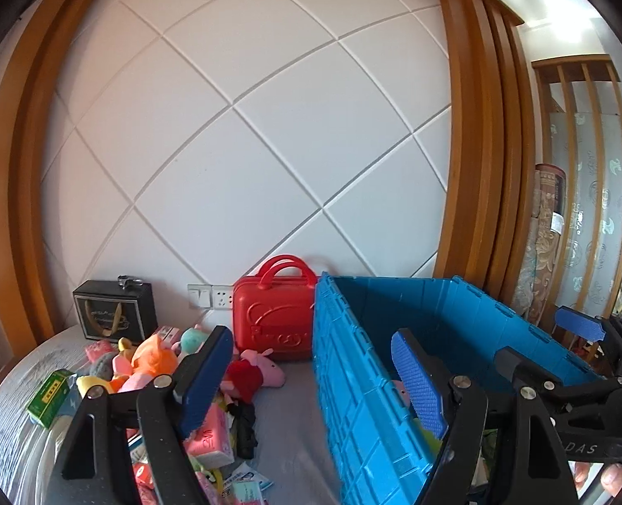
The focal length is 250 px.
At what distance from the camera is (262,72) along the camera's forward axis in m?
0.604

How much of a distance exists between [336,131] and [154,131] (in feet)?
1.795

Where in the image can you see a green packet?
(48, 397)

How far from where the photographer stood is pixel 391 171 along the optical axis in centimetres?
76.4

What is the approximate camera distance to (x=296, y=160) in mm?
698

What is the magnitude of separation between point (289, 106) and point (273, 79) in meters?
0.103

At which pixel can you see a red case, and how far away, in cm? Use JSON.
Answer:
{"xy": [274, 314], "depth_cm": 61.8}

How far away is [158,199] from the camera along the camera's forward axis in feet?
2.090

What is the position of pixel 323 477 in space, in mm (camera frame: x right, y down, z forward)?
(23, 405, 324)

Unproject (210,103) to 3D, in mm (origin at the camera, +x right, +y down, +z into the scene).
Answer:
(-286, -432, 600)

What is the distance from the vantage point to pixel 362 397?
241 mm

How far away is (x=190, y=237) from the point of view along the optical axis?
2.254 ft

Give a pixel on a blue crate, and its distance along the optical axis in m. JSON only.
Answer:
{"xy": [352, 380], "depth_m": 0.282}

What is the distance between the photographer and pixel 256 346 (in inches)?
24.54

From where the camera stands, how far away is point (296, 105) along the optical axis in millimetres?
654

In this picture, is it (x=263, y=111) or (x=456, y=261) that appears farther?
(x=456, y=261)

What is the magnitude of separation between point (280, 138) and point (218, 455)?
74.7cm

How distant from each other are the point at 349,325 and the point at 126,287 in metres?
0.663

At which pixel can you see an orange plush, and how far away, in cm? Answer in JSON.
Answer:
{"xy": [154, 359], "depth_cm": 37.1}

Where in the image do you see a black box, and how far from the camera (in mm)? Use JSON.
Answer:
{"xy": [113, 314], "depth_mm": 566}

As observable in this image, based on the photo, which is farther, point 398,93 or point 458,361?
point 398,93

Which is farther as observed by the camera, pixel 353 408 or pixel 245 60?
pixel 245 60
